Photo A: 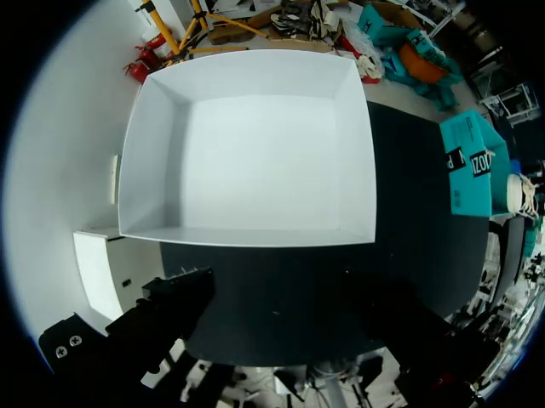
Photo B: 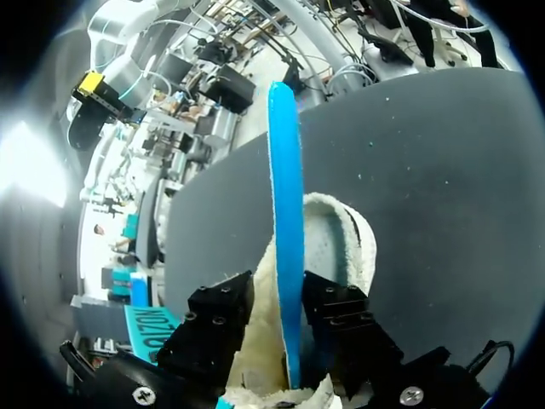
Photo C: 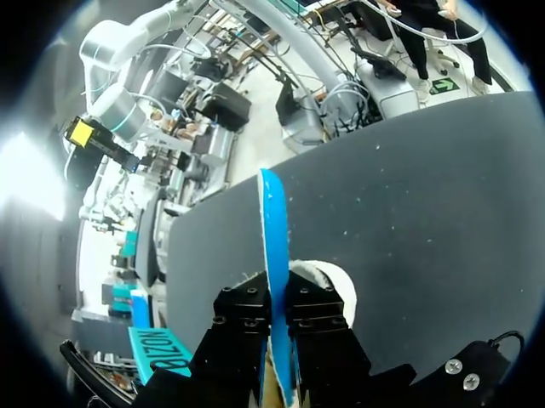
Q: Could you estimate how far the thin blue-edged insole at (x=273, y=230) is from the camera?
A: roughly 81 mm
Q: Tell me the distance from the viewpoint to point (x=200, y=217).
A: roughly 410 mm
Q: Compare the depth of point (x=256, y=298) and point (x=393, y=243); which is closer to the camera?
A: point (x=256, y=298)
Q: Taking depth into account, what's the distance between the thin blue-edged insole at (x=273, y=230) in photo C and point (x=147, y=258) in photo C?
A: roughly 1238 mm
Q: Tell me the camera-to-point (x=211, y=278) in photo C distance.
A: roughly 313 mm
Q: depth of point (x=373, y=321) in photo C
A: roughly 126 mm
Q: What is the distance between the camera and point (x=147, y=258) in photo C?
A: roughly 924 mm
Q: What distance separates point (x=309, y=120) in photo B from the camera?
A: roughly 217 mm
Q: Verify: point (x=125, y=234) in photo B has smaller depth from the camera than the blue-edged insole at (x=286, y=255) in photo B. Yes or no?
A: no
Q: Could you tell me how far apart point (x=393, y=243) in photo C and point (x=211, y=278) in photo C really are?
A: roughly 309 mm
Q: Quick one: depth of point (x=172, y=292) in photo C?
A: roughly 460 mm
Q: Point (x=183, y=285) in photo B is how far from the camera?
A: roughly 378 mm
